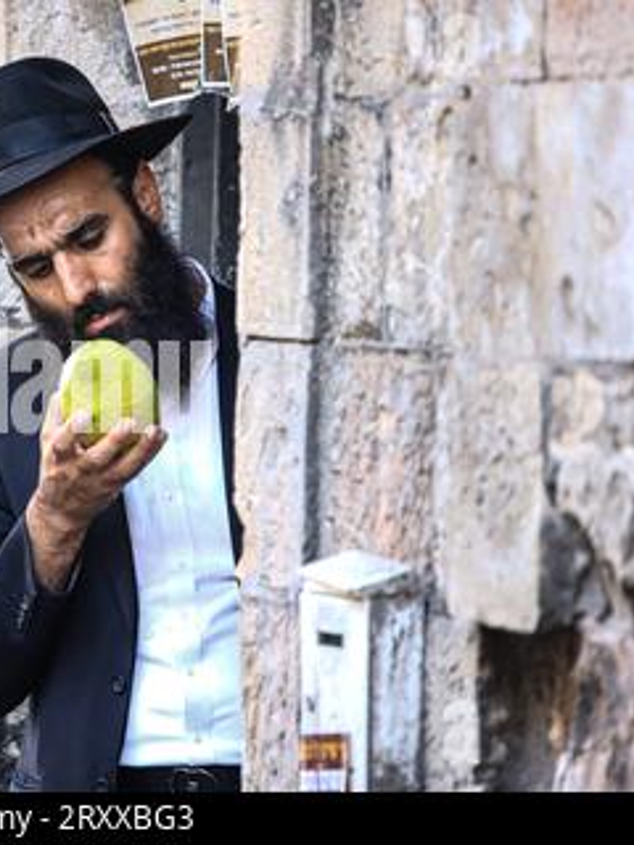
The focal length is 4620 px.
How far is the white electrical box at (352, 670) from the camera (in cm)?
714.6
